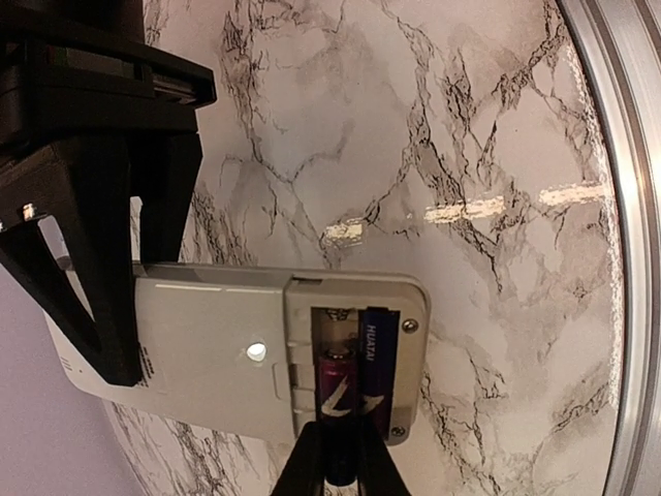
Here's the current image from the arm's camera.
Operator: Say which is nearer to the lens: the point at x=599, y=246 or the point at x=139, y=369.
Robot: point at x=139, y=369
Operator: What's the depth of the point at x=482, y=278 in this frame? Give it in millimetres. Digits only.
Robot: 166
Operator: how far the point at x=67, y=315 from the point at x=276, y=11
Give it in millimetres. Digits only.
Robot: 226
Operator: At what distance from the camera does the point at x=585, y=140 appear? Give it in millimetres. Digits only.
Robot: 130
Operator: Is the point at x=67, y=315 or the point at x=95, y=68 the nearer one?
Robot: point at x=95, y=68
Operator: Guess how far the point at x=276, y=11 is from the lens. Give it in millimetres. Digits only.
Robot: 202
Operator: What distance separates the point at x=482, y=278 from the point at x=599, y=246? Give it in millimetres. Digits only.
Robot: 62
